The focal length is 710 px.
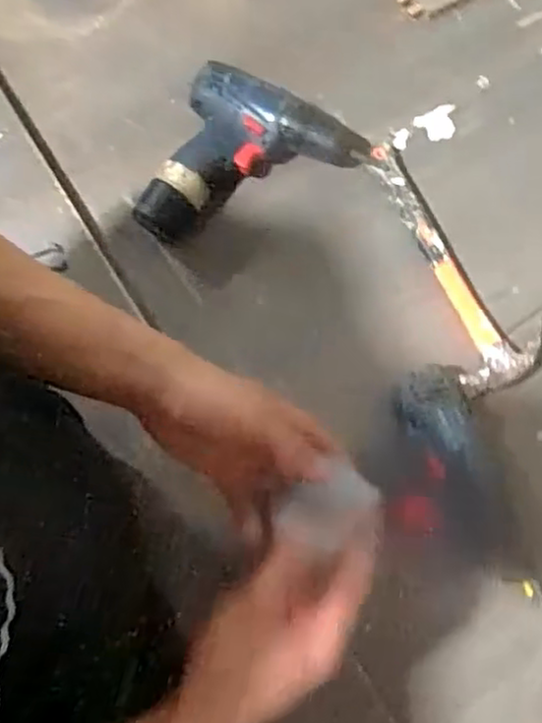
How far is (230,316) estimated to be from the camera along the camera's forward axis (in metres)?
0.670

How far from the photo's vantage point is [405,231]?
0.655 metres

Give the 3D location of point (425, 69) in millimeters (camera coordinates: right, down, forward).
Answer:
(164, -312, 715)

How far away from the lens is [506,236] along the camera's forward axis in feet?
2.183

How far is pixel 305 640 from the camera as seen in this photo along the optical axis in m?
0.411

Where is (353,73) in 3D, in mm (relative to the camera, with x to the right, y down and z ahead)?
(88, -307, 722)

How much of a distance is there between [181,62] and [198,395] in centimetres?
44.5

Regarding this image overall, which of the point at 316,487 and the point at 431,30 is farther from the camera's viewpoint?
the point at 431,30

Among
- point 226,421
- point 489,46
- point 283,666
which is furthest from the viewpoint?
point 489,46

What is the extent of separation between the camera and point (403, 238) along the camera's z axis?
654mm

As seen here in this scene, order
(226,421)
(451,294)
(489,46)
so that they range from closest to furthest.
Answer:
(226,421) → (451,294) → (489,46)

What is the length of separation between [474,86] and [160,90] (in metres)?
0.332

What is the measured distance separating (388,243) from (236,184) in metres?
0.159

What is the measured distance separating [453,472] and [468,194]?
28.8 centimetres

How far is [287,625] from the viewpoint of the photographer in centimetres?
41.4

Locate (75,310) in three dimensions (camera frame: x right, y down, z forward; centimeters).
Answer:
(-12.1, -3.4, 46.1)

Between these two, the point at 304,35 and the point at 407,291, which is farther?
the point at 304,35

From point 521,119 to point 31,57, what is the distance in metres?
0.520

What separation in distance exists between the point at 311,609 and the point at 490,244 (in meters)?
0.401

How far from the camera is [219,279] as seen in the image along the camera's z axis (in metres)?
0.677

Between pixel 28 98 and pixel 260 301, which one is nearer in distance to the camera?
pixel 260 301

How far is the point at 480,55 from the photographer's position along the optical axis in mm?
723

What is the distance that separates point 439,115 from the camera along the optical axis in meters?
0.705
